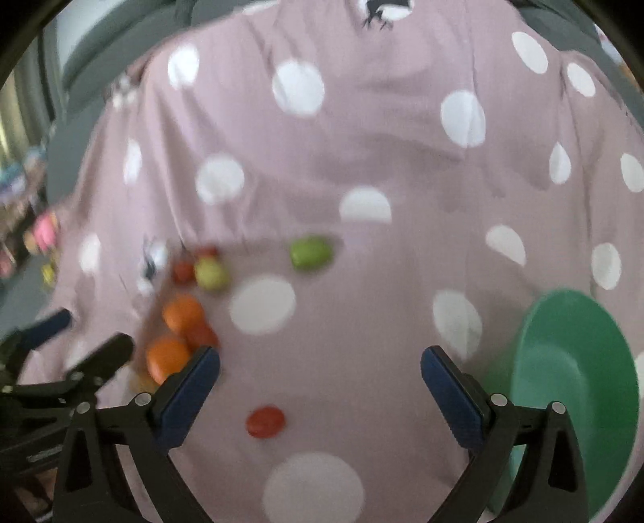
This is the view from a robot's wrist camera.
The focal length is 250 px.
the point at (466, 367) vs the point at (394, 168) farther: The point at (394, 168)
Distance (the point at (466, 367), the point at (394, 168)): 0.237 meters
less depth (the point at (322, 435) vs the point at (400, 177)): The point at (322, 435)
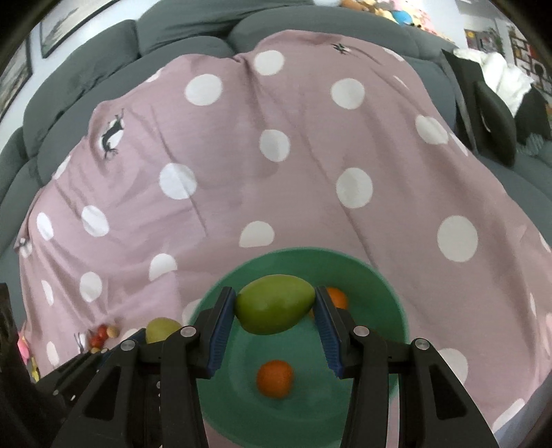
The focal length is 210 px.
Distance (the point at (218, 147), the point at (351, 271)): 0.299 meters
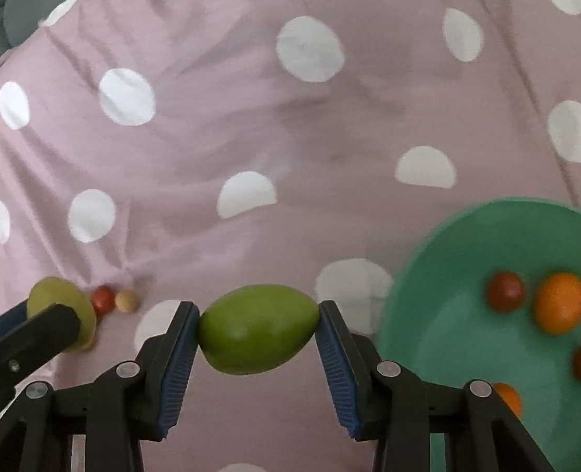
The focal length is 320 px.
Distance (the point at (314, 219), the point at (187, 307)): 0.191 meters
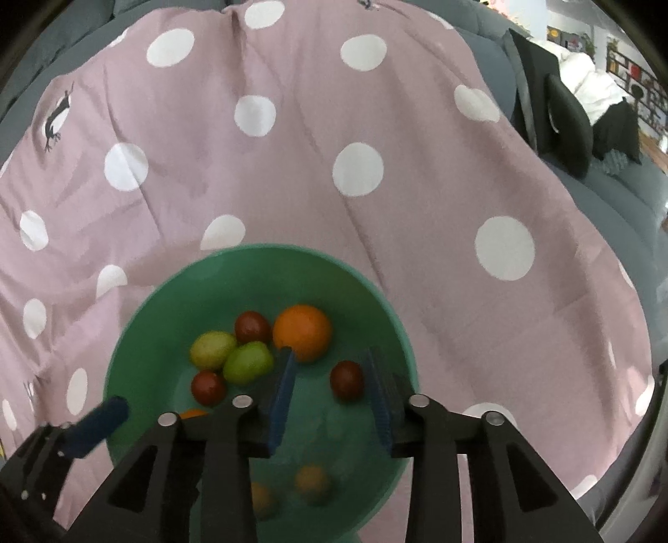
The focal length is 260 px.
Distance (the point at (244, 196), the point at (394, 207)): 0.200 meters
